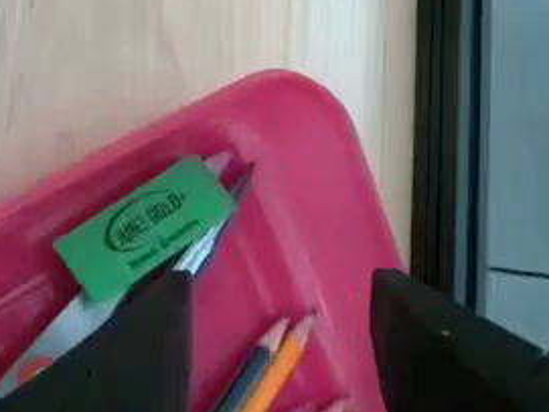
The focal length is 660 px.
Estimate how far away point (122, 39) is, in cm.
18.3
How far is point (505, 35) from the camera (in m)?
1.68
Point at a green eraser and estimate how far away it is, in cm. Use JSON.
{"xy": [144, 228], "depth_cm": 16.4}
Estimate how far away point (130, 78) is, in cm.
18.5
